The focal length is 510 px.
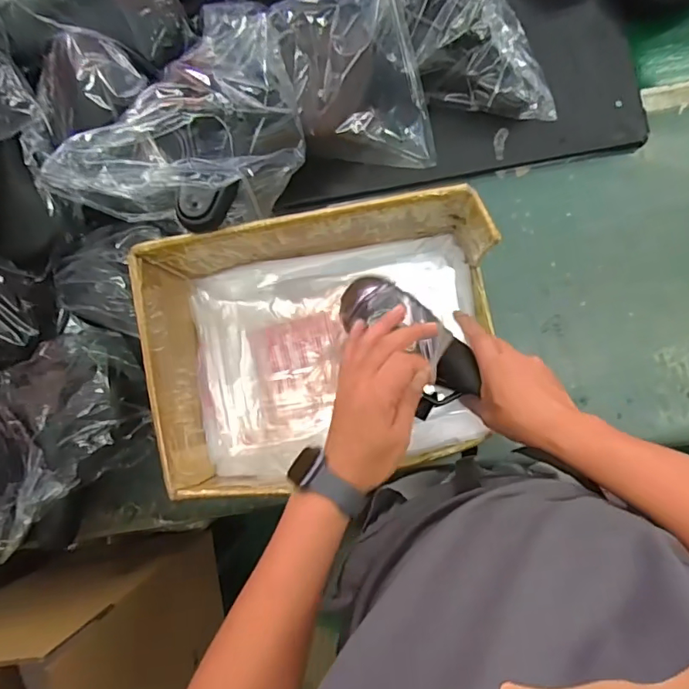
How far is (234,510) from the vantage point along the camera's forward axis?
757mm

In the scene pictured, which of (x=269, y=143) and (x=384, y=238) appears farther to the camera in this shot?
(x=384, y=238)

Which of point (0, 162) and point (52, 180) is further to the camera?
point (0, 162)

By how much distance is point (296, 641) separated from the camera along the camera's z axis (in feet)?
1.273

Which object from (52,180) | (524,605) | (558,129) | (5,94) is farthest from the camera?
(558,129)

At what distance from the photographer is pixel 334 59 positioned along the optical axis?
0.646m

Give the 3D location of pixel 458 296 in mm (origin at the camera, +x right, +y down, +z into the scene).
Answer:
(163, -69, 724)

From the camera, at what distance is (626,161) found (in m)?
0.752

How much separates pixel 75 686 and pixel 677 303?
3.026 ft

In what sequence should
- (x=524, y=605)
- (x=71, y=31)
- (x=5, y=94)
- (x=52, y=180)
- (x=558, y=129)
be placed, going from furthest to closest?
(x=558, y=129) → (x=71, y=31) → (x=5, y=94) → (x=52, y=180) → (x=524, y=605)

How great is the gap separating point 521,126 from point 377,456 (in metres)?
0.575

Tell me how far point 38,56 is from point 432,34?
0.516 m

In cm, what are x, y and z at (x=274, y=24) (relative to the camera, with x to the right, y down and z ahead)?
(-9.2, -42.3, 67.0)

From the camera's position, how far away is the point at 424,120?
694 mm

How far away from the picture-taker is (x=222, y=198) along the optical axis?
0.568 m

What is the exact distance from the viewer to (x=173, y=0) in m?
0.667

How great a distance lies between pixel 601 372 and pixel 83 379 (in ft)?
2.383

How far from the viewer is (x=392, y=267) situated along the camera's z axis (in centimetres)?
73.6

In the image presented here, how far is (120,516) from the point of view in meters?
0.757

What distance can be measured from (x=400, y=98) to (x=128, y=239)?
0.420 meters

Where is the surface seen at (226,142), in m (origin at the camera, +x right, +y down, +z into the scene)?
(-0.130, -0.222, 0.557)

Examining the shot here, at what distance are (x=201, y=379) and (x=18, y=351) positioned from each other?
260 millimetres
